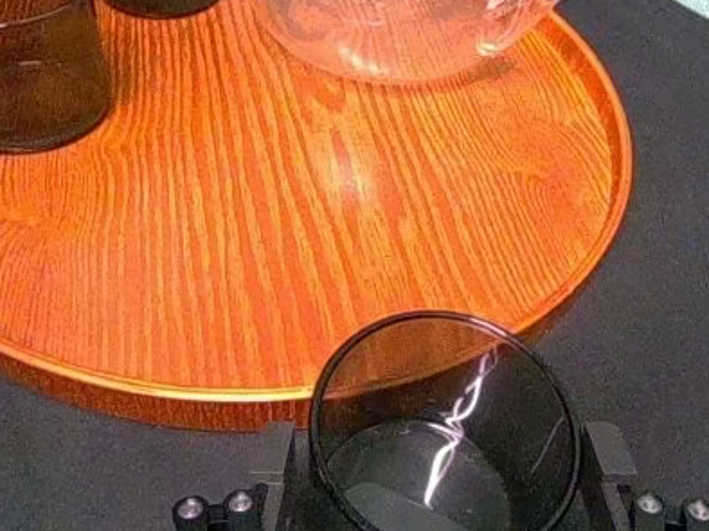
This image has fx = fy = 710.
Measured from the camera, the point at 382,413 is 20.6 cm away.
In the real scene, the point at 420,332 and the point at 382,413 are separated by 3.1 cm, point to point.
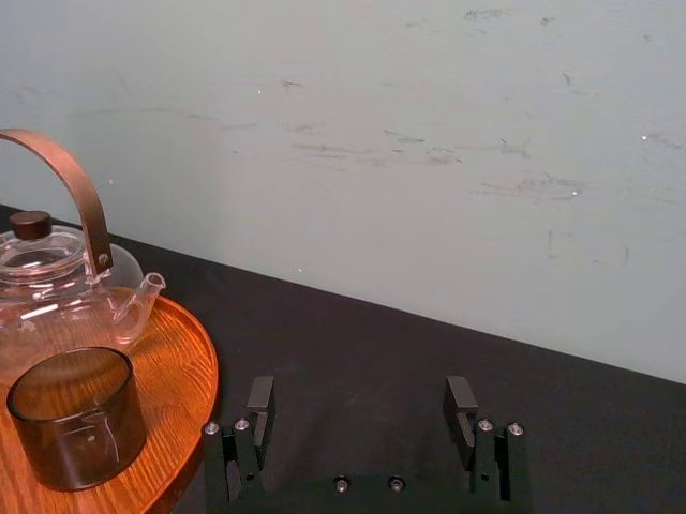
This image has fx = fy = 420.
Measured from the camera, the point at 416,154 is 39.7 cm away.
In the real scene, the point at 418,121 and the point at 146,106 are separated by 32.8 cm, point to point.
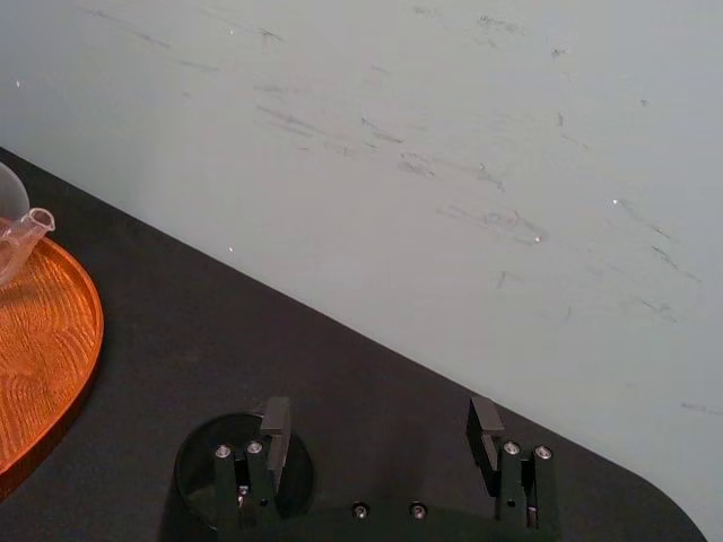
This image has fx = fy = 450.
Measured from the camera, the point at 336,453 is 30.5 cm away.
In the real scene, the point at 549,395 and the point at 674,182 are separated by 20.7 cm, point to point.
